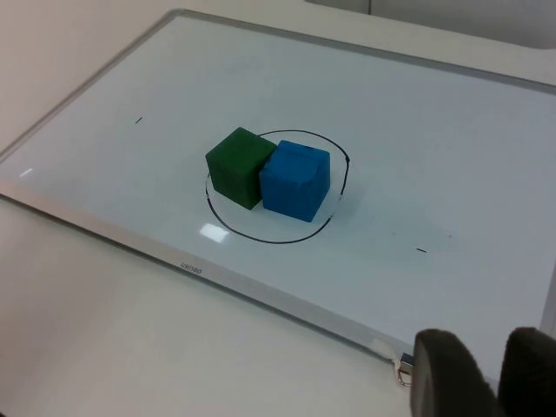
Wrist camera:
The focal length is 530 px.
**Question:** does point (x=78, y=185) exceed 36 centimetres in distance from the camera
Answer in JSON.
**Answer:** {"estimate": true}

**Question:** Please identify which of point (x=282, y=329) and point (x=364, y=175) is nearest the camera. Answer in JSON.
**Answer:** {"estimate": "point (x=282, y=329)"}

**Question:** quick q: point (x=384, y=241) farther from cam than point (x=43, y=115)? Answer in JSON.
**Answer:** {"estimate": false}

